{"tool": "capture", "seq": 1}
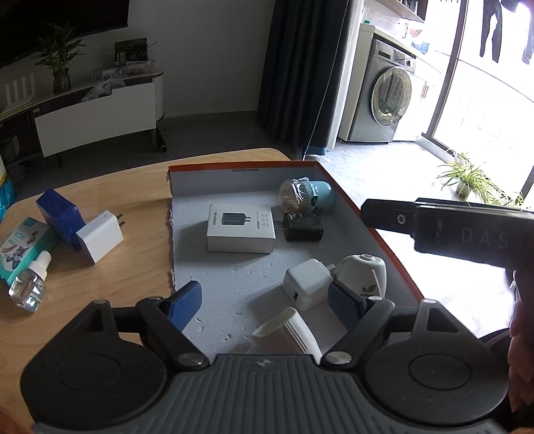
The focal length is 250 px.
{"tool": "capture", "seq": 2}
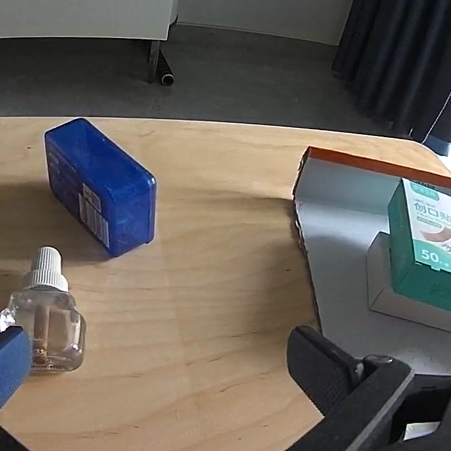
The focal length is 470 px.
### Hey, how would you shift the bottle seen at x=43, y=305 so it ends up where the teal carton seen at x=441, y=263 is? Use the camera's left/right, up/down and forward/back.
Right 24 cm / up 2 cm / forward 1 cm

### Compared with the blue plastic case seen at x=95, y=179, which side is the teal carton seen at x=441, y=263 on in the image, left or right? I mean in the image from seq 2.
Right

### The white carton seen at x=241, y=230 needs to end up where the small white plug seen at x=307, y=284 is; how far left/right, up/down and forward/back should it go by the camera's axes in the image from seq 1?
Right 7 cm / down 5 cm / back 4 cm

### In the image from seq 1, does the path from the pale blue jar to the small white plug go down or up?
Down

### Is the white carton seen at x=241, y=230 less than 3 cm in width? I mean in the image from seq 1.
No

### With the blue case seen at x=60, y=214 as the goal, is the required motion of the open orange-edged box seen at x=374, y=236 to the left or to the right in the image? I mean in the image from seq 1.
Left

